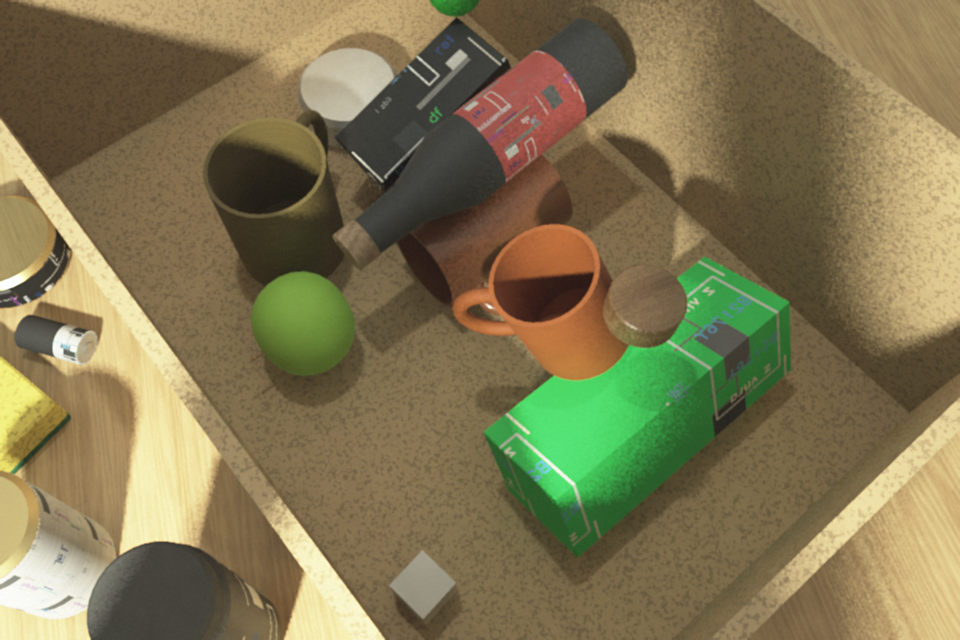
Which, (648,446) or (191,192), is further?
(191,192)

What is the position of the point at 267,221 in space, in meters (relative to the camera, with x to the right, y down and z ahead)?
(-0.143, -0.066, 0.590)

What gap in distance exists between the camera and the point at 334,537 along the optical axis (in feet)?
1.951

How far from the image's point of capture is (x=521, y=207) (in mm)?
633

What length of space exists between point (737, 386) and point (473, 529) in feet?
0.660

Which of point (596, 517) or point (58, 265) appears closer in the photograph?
point (596, 517)

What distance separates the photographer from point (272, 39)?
2.547ft

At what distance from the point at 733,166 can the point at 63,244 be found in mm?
509

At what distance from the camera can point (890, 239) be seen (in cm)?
54.4

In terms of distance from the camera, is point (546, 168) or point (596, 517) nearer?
point (596, 517)

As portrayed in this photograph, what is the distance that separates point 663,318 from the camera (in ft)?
1.613

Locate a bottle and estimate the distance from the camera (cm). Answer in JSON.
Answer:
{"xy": [493, 137], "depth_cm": 58.2}

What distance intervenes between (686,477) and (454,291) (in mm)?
208

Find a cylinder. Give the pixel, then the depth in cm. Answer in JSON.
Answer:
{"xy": [644, 306], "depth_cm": 49.4}

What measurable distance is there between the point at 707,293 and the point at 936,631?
0.863 feet

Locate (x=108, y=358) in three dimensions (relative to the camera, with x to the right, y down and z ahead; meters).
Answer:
(-0.278, 0.029, 0.657)

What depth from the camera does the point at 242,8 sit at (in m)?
0.729

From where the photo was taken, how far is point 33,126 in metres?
0.676

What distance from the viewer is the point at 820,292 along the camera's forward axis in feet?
2.072
